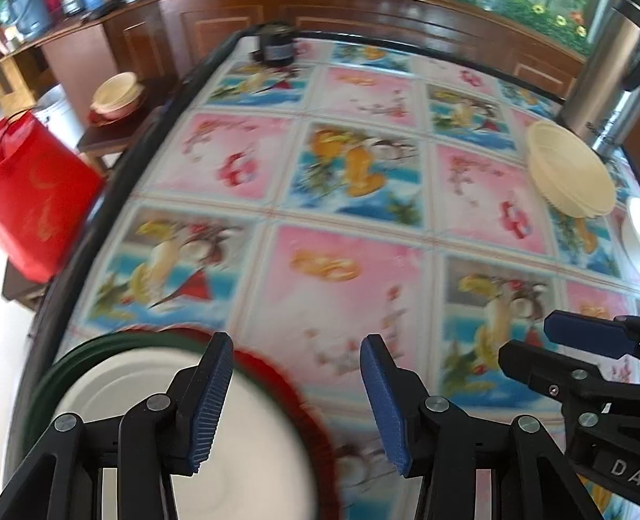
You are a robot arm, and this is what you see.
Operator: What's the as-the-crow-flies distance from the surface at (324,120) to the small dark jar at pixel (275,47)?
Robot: 159 millimeters
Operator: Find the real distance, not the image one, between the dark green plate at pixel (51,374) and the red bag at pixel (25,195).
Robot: 428 millimeters
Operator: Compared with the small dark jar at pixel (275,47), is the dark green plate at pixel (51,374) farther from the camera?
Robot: no
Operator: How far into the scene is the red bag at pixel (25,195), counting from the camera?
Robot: 354 millimeters
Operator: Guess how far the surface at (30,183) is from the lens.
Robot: 357 millimeters
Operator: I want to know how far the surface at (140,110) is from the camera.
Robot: 781 millimeters
